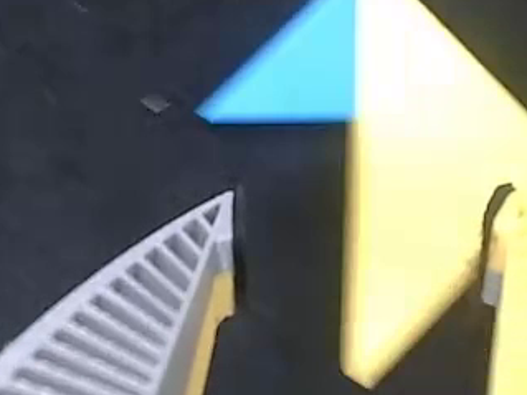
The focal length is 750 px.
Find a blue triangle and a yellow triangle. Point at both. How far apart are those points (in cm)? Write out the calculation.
Blue triangle: at (291, 63), depth ≈ 16.3 cm
Yellow triangle: at (432, 144), depth ≈ 16.6 cm
Gap in the image plane ≈ 3.6 cm
Depth gap = 16.6 - 16.3 = 0.3 cm
Distance = √(gap in the image plane² + depth gap²) = √(3.6² + 0.3²) = 3.6 cm
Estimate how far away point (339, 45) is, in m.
0.164
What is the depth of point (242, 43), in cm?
16.5
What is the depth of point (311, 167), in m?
0.167
